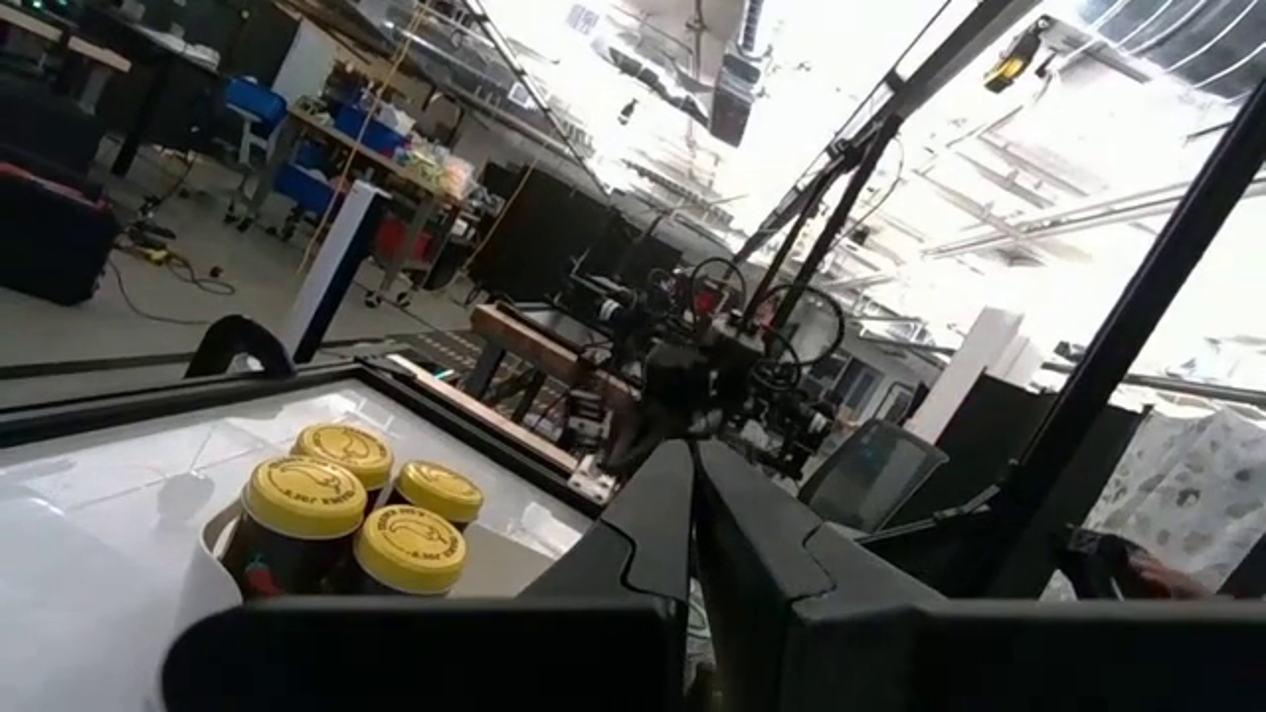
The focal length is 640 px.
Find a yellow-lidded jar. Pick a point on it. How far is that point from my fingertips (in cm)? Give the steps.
Where the fingertips would meet: pixel (696, 473), depth ≈ 11.0 cm
Yellow-lidded jar: pixel (432, 487), depth ≈ 33.8 cm
Ahead = object depth - fingertip depth = 33.8 - 11.0 = 22.8 cm
Right of the fingertips ≈ -11.8 cm
Down from the fingertips ≈ 4.7 cm
Total distance = √(ahead² + right² + down²) = √(22.8² + (-11.8)² + 4.7²) = 26.1 cm
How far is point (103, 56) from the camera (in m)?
2.94
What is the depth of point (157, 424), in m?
0.47
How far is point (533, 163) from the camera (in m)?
4.98
